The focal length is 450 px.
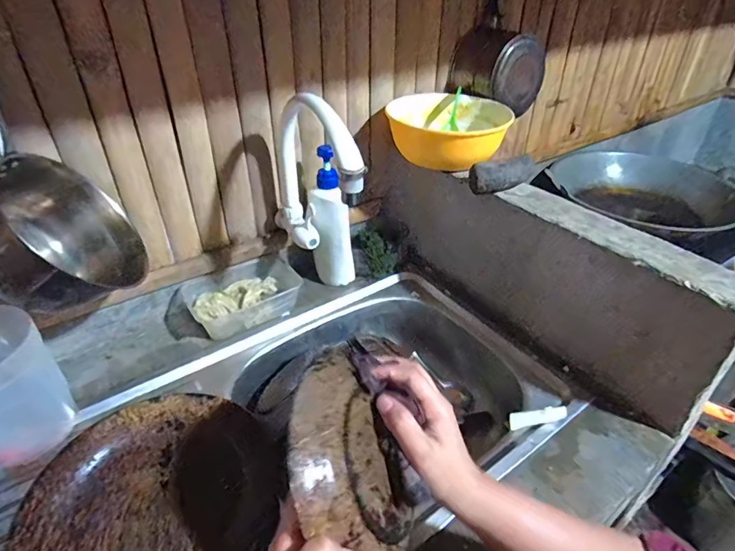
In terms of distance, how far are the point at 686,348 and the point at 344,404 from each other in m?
0.425

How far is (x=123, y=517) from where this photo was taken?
1.201 ft

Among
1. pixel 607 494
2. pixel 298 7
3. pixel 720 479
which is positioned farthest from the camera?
pixel 720 479

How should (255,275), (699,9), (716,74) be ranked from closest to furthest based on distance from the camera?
(255,275)
(699,9)
(716,74)

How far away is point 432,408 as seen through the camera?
0.380 m

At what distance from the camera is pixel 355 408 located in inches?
13.92

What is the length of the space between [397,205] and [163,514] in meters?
0.642

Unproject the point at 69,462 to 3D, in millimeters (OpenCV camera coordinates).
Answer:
(-254, 160, 389)

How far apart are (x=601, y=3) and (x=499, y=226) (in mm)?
719

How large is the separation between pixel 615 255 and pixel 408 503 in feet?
1.268

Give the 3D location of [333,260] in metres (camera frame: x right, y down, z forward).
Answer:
(-0.058, -0.027, 0.781)

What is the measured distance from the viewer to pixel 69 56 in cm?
51.4

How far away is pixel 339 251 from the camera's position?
77.0 centimetres

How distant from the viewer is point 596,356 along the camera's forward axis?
61.8 cm

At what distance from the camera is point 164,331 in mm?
712

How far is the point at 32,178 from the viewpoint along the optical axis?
53.4 cm

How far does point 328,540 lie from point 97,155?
1.779 feet

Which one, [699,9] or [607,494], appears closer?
[607,494]

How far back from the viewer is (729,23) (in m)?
1.438

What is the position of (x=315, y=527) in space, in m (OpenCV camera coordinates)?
(-0.033, 0.162, 0.288)

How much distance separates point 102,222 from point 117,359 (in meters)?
0.211

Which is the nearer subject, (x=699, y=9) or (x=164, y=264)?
(x=164, y=264)

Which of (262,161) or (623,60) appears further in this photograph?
(623,60)
